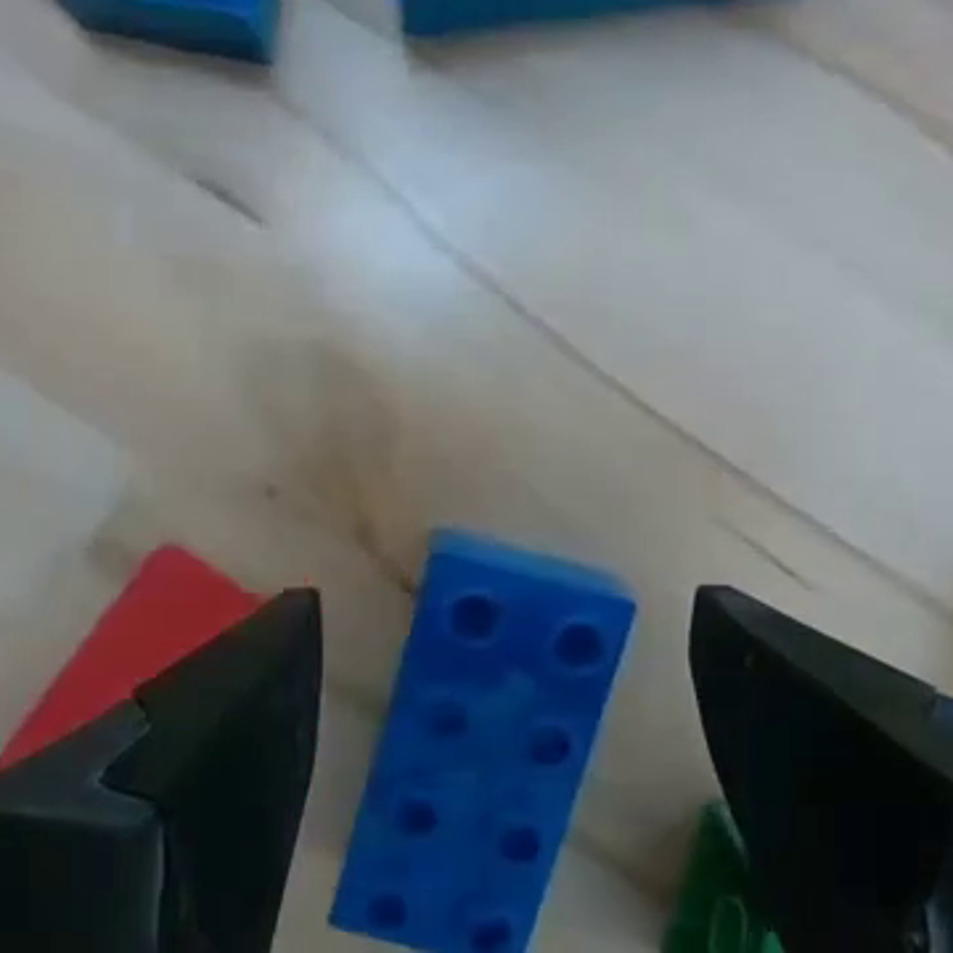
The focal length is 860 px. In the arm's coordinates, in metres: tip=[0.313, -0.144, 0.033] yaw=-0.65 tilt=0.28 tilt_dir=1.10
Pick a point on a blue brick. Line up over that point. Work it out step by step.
Blue brick: pixel (491, 755)
Going straight down, the gripper lands at: (498, 592)
Error right in the image ≈ -0.001 m
Error up in the image ≈ -0.026 m
Image right, in the arm's axes = (cos(yaw), sin(yaw)) = (cos(-0.65), sin(-0.65)) = (0.796, -0.605)
Image up, in the arm's axes = (-sin(yaw), cos(yaw)) = (0.605, 0.796)
Move = error right × image right + error up × image up = -0.001 × (0.796, -0.605) + (-0.026) × (0.605, 0.796) = (-0.017, -0.020) m
New position = tip + move = (0.313, -0.144) + (-0.017, -0.020) = (0.296, -0.164) m
Distance to move = √((-0.017)² + (-0.020)²) = 0.026 m
Lined up to begin with (within 0.02 m)? 0.026 ≥ 0.02, so no
